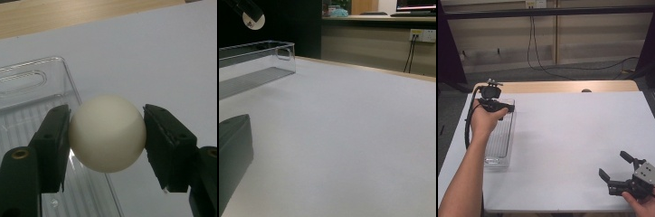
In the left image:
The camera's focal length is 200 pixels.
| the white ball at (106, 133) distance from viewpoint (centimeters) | 8.6 |
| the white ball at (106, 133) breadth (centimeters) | 3.6 |
